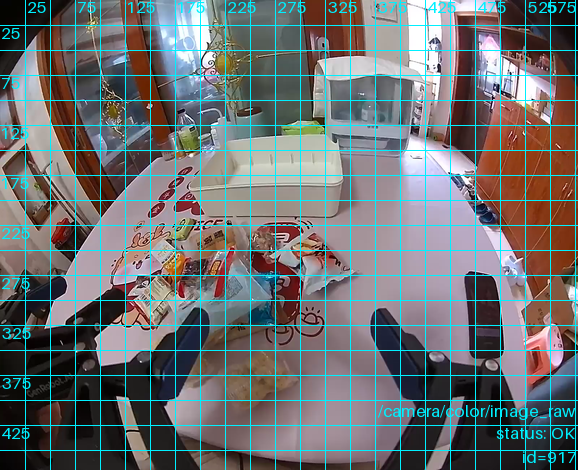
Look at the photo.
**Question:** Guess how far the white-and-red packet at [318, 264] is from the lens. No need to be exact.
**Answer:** 299 mm

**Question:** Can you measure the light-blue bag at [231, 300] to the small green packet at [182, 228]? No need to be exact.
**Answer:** 259 mm

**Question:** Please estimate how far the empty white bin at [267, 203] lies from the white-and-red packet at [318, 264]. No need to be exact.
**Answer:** 178 mm

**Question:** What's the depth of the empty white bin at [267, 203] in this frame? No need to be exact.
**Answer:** 415 mm

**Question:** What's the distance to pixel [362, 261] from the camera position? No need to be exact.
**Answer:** 355 mm

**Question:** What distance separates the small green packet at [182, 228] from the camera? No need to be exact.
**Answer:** 433 mm

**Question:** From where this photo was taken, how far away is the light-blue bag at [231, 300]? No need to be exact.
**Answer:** 258 mm

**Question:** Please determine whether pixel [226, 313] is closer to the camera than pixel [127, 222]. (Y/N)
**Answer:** Y

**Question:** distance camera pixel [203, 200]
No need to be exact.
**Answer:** 428 mm

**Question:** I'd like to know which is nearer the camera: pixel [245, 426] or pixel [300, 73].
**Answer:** Pixel [245, 426]

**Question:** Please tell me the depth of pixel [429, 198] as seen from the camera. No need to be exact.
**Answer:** 449 mm

